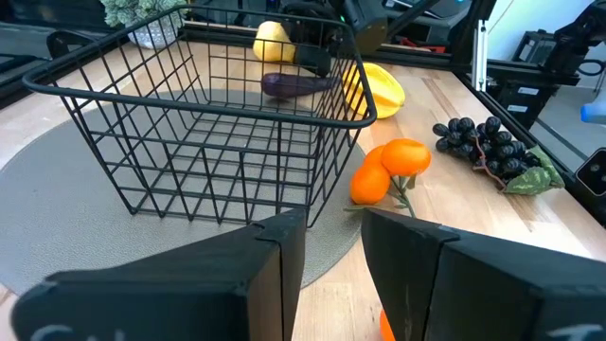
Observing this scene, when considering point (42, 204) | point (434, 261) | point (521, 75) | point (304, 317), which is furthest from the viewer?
point (521, 75)

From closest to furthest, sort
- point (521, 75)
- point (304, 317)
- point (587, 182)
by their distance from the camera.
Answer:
point (304, 317)
point (587, 182)
point (521, 75)

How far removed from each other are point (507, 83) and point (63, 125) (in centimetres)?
91.3

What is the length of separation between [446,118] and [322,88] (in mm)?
222

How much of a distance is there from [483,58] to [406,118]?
1.137 ft

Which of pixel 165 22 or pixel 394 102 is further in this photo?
pixel 165 22

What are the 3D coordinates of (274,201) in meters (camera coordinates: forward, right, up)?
(0.313, -0.032, -0.029)

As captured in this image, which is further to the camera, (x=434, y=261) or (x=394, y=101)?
(x=394, y=101)

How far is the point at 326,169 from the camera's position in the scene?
37.0cm

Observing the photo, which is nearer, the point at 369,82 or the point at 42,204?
the point at 42,204

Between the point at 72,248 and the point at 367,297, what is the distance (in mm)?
242

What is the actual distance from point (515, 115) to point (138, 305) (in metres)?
0.97

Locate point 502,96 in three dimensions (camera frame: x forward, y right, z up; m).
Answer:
(0.782, 0.505, 0.197)

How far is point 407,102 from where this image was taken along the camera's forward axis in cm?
56.4

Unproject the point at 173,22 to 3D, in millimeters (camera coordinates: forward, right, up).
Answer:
(615, -267, 304)

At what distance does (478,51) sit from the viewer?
0.70 metres

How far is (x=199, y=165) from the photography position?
35.0 cm

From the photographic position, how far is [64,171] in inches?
12.47

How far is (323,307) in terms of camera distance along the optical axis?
23.3 cm

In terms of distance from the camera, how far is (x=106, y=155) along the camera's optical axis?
0.35 metres

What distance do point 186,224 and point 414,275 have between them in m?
0.25

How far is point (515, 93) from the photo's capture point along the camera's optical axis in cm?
77.6

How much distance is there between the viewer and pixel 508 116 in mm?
570
